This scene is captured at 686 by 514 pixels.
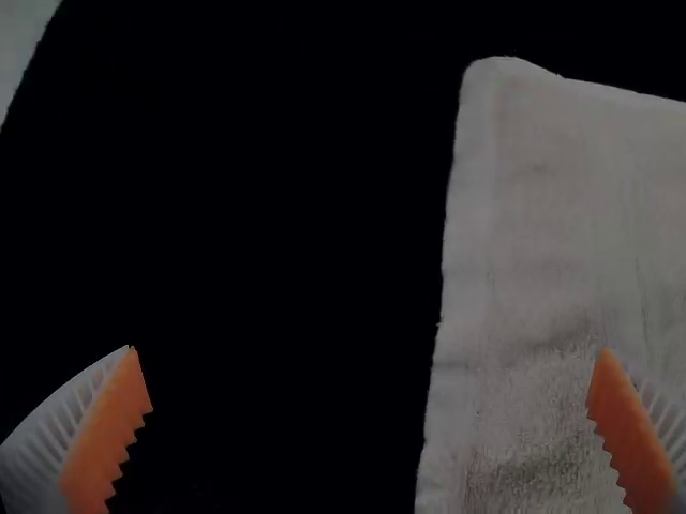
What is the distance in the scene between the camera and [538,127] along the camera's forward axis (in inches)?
10.29

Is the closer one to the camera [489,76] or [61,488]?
[61,488]

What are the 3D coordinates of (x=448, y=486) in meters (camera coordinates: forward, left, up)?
(0.191, -0.026, -0.076)

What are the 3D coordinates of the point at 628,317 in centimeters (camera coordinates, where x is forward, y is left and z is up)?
(22.0, -10.4, -2.0)

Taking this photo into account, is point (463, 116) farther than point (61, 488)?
Yes

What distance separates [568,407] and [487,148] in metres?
0.120

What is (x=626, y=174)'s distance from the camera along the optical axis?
0.827 ft

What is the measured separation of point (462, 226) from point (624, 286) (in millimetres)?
73

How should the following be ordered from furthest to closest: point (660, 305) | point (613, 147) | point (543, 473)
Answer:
point (613, 147)
point (660, 305)
point (543, 473)

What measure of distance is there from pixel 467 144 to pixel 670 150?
10.8cm

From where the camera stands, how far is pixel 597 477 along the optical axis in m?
0.191

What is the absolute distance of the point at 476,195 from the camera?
24.4cm

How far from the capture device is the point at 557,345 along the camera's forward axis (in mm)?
215

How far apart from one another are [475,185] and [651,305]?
0.092 metres

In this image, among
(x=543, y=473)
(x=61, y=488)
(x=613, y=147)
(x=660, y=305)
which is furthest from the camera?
(x=613, y=147)

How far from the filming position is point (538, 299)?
0.734 ft

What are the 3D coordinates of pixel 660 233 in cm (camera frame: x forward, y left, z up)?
(23.7, -12.9, 1.5)

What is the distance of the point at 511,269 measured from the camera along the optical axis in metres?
0.229

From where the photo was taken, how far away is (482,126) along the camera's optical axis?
262mm

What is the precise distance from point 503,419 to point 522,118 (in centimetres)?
14.1

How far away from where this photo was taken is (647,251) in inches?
9.21

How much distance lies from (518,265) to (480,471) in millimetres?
84

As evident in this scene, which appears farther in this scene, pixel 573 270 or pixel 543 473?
pixel 573 270
